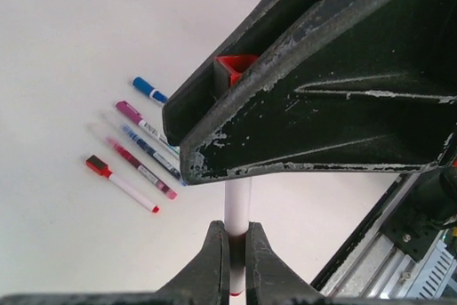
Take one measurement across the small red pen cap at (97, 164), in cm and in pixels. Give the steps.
True span ~ 3.2 cm
Edge pixels: (88, 158), (110, 174)
Span in the image = sqrt((110 - 88)**2 + (174 - 158)**2) = 27 px
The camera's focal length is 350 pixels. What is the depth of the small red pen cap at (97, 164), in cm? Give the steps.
Depth = focal length * true span / span in the image = 350 * 3.2 / 27 = 41.5 cm
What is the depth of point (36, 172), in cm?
39.6
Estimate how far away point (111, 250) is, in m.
0.379
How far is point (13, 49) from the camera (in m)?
0.468
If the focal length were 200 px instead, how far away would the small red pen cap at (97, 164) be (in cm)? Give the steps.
Depth = focal length * true span / span in the image = 200 * 3.2 / 27 = 23.7 cm
